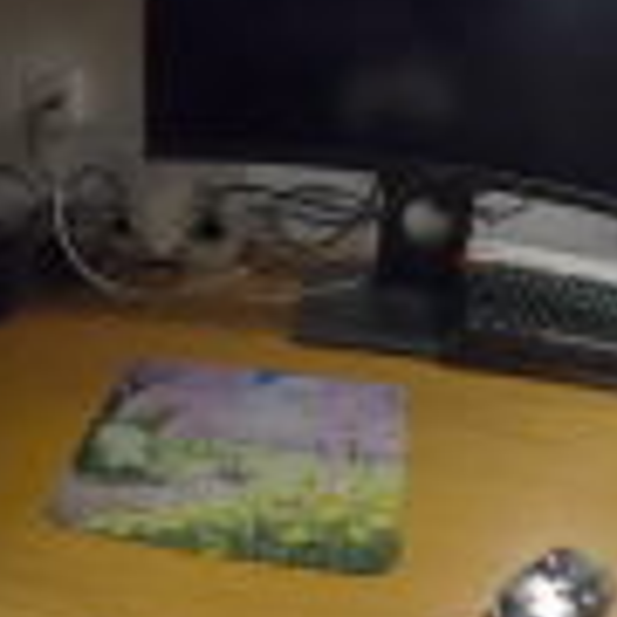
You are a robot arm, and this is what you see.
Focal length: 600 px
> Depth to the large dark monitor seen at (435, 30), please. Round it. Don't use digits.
forty-eight centimetres
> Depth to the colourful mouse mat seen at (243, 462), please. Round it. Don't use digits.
forty-six centimetres
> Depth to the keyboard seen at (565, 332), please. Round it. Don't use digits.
fifty-seven centimetres
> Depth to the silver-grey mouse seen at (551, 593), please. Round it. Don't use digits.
thirty-three centimetres
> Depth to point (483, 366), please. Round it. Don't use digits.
fifty-nine centimetres
